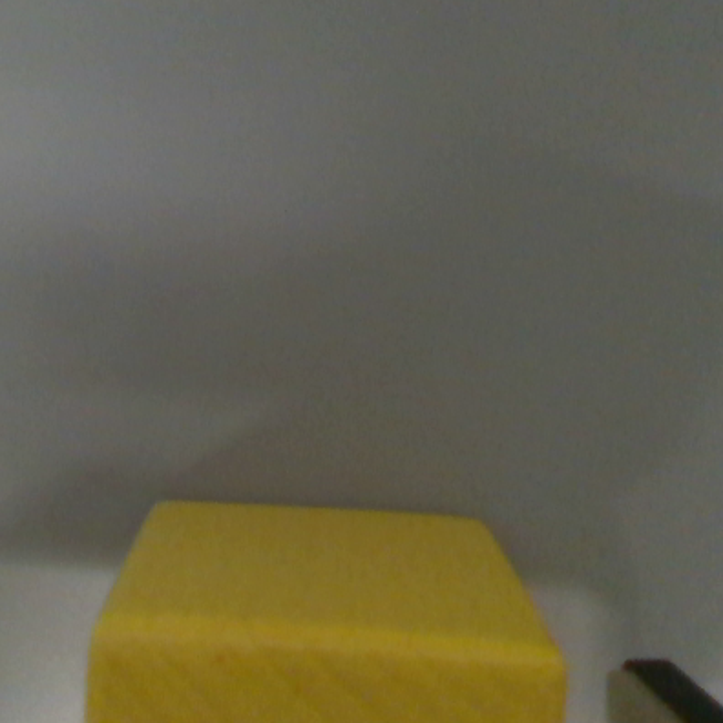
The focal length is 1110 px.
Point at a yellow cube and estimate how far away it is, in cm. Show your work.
Position in the image: (327, 614)
Opposite edges: (103, 612), (537, 612)
Apparent span = 537 - 103 = 434 px
Real span: about 4.2 cm
Depth = focal length * real span / apparent span = 1110 * 4.2 / 434 = 10.7 cm
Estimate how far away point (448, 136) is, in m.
0.136
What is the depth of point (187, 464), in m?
0.141
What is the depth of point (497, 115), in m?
0.135
